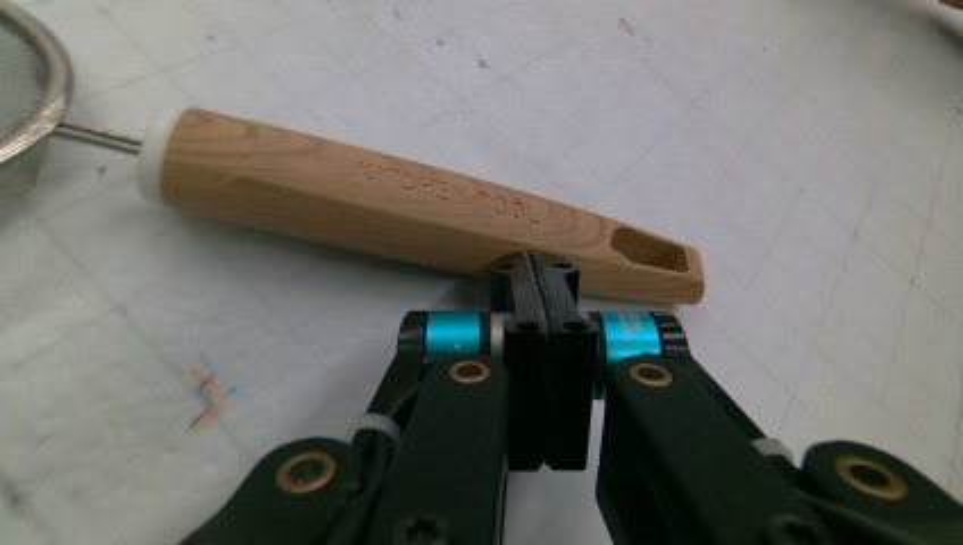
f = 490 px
Input: Report the depth value at the strainer at [35, 62].
Output: 10.4 centimeters
Input: Report the depth value at the wooden handle at [278, 180].
Output: 9.1 centimeters
Input: How long is the wooden handle at [278, 180] in actual size?
Output: 11.0 centimeters
Input: I'm about to grab the wooden handle at [278, 180]. How wide is it?
Output: 2.0 centimeters
